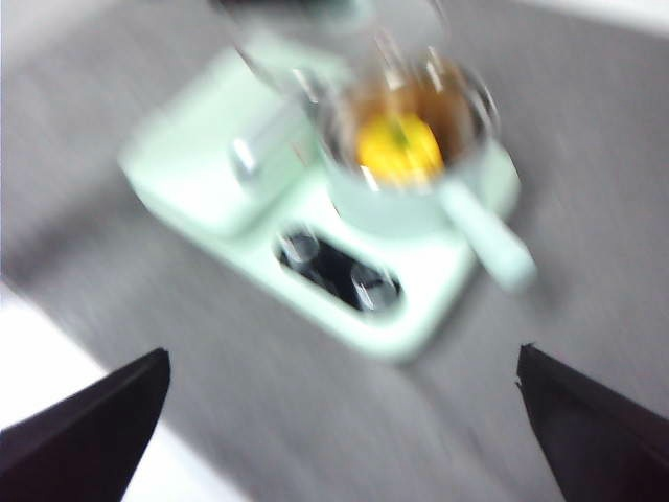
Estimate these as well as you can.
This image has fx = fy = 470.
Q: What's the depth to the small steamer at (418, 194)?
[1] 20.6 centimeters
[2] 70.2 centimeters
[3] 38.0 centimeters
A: [3] 38.0 centimeters
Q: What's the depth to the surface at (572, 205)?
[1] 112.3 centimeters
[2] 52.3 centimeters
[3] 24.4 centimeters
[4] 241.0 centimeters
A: [2] 52.3 centimeters
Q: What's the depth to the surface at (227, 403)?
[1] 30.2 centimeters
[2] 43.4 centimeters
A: [2] 43.4 centimeters
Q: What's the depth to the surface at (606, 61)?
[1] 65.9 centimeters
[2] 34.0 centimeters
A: [1] 65.9 centimeters
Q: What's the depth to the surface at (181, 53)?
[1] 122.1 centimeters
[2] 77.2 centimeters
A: [2] 77.2 centimeters
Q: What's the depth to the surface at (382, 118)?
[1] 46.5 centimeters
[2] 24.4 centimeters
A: [1] 46.5 centimeters
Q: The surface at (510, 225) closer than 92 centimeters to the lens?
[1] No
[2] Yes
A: [2] Yes
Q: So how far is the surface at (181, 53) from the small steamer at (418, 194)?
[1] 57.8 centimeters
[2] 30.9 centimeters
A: [1] 57.8 centimeters
